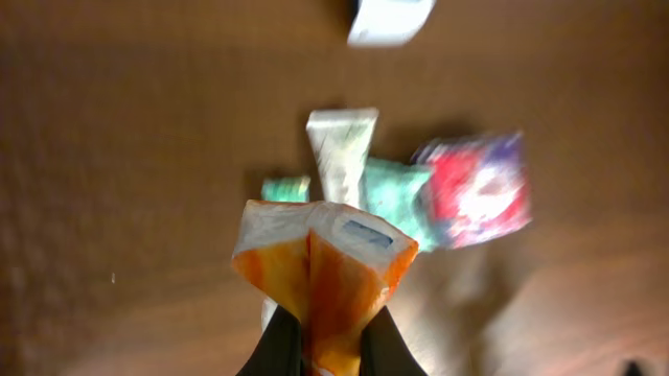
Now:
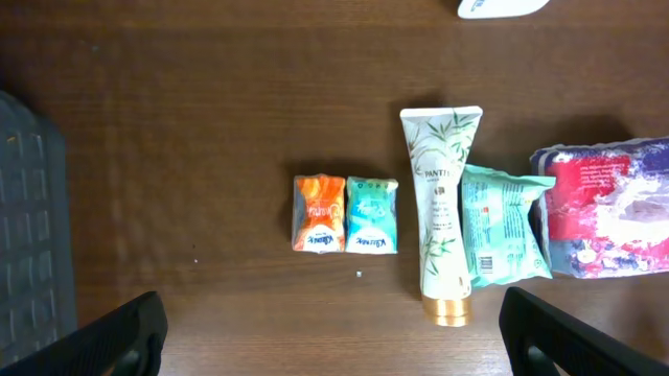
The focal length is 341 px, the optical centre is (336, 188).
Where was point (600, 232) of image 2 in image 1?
[461, 212]
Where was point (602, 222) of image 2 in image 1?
[462, 205]
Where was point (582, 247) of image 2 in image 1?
[450, 225]
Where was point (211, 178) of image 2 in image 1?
[124, 193]
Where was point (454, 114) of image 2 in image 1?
[350, 125]
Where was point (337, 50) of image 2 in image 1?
[245, 67]
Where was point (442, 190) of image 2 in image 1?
[346, 189]
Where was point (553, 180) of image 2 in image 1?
[428, 175]
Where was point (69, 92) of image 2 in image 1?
out of view
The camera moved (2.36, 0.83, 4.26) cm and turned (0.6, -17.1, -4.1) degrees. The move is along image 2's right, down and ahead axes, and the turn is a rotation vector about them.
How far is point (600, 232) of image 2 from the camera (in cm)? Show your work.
Same point in image 1: (461, 212)
Lens distortion: small
With the camera's turn undone = (461, 212) rotated by (-0.6, 17.1, 4.1) degrees = (592, 235)
Disparity in x = 592 - 600 = -8 px, too small to triangulate
Estimated depth: about 30.9 cm
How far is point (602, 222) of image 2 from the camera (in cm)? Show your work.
Same point in image 1: (462, 205)
Lens distortion: small
With the camera's turn undone = (462, 205) rotated by (-0.6, 17.1, 4.1) degrees = (594, 227)
Disparity in x = 594 - 602 = -8 px, too small to triangulate
Estimated depth: about 30.7 cm
